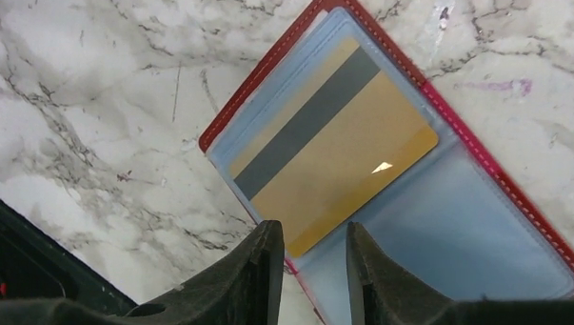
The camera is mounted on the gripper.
Guess how far the spot at (306, 288) is from the lens. (Unit: mm)

196

Say which is more distant from the camera: the spot at (565, 129) or the gold credit card at (341, 152).

gold credit card at (341, 152)

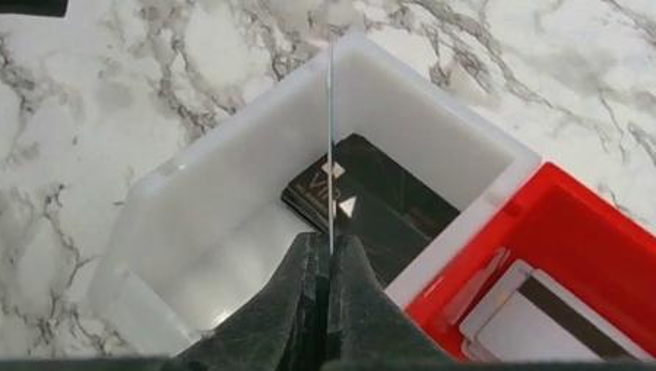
Guess how far the black card at (383, 196) is from the lens. (Unit: mm)

346

Say which is more distant from the camera: the thin credit card at (332, 142) or the white bin at (171, 224).

thin credit card

